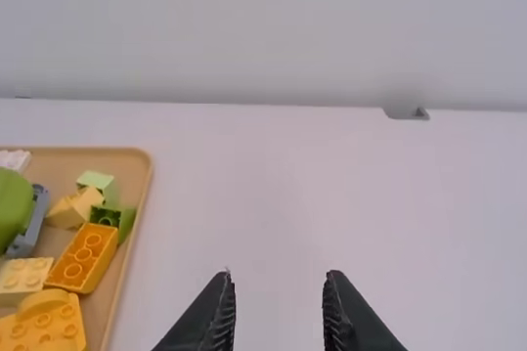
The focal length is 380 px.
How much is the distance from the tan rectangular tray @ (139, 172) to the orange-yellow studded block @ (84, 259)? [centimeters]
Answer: roughly 13.0 centimeters
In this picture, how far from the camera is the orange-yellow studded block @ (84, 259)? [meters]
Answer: Maybe 0.327 meters.
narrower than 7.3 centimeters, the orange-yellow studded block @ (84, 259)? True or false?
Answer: True.
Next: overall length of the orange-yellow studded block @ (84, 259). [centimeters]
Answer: Estimated 6.2 centimeters.
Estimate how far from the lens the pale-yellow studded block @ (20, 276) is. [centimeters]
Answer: It's 30.3 centimeters away.
